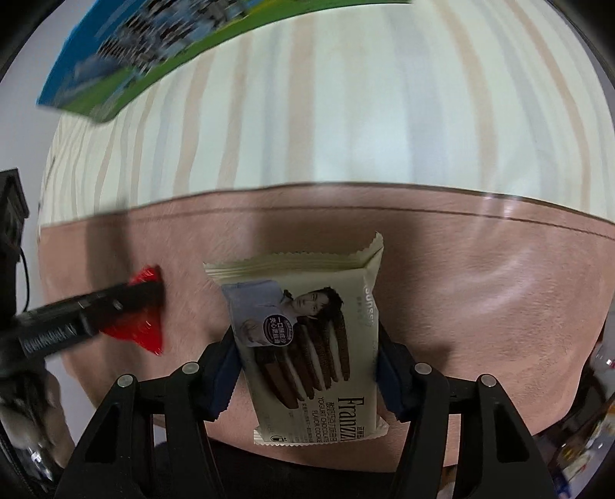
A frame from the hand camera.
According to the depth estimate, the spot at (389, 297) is 10 cm from the camera.
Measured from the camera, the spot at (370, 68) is 8 cm away.
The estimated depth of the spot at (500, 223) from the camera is 7 cm.
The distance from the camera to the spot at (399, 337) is 10 cm.
